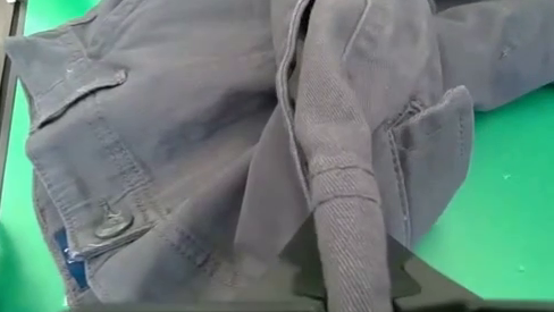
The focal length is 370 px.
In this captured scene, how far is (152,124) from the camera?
0.209 m

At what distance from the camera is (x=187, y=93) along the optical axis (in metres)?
0.210

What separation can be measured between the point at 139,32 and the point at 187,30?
0.035 m

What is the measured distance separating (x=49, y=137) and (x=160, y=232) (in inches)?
3.72

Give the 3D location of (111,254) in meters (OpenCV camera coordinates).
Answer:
(-0.078, 0.047, 0.178)

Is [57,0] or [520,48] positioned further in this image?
[57,0]

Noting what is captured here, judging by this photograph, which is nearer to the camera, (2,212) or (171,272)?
(171,272)

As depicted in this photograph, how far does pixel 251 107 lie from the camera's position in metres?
0.208

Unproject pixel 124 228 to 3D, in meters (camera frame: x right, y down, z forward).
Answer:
(-0.075, 0.036, 0.185)

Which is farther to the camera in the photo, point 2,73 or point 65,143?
point 2,73

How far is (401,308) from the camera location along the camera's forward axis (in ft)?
0.187

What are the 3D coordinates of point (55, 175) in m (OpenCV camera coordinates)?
(-0.120, 0.011, 0.207)

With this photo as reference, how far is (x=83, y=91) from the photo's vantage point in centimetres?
22.7

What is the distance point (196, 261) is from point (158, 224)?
0.092 ft

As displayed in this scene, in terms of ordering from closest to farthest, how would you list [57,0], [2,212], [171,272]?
[171,272], [2,212], [57,0]

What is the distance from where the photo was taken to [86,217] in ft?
0.638

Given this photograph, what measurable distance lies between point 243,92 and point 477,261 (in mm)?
148

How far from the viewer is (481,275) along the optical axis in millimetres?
166

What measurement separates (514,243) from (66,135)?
24.3cm

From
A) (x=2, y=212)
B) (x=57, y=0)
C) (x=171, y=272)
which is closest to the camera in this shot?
(x=171, y=272)

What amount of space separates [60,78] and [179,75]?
0.332 feet

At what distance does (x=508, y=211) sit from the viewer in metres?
0.180

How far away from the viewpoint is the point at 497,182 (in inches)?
7.45
